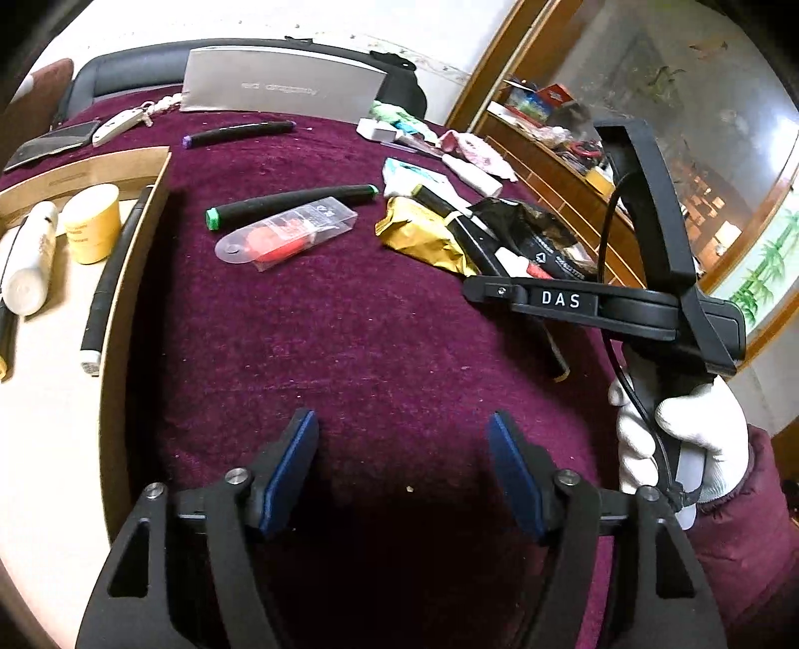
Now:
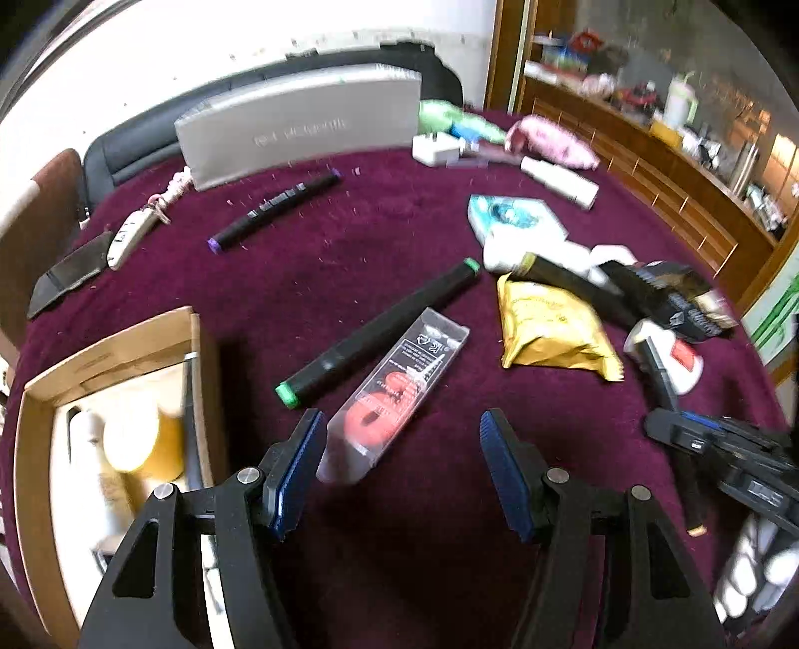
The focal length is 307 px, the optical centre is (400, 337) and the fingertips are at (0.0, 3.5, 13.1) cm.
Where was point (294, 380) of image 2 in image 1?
[220, 209]
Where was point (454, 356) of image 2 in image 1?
[343, 232]
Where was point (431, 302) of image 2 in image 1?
[335, 195]
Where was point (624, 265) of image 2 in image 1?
[494, 203]
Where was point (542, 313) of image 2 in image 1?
[416, 212]
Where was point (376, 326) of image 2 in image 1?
[290, 194]
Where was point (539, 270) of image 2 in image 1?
[424, 199]
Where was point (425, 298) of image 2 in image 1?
[331, 192]
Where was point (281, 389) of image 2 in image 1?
[210, 212]
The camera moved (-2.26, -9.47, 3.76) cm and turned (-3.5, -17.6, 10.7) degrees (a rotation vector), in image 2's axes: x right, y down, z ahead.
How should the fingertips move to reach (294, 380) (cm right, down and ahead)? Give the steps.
Same point in image 1: (220, 209)
Lens distortion: too large to triangulate
Estimated depth ≈ 14.2 cm
Right of the camera ≈ -5.2 cm
Down from the camera ≈ 2.1 cm
From the fingertips = (right, down, depth) − fingertips = (-5.2, 2.1, 14.2) − (0.0, 3.5, 13.1) = (-5.2, -1.4, 1.1) cm
Is that point where the fingertips would close? no
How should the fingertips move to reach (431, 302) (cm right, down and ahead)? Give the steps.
Same point in image 1: (335, 195)
Lens distortion: too large to triangulate
Estimated depth ≈ 17.5 cm
Right of the camera = (x − centre x) × depth ÷ focal length = (431 − 400) × 17.5 ÷ 307 = 1.8 cm
Down from the camera = (y − centre y) × depth ÷ focal length = (302 − 337) × 17.5 ÷ 307 = -2.0 cm
From the fingertips = (right, down, depth) − fingertips = (1.8, -2.0, 17.5) − (0.0, 3.5, 13.1) = (1.8, -5.5, 4.4) cm
Is that point where the fingertips would close? no
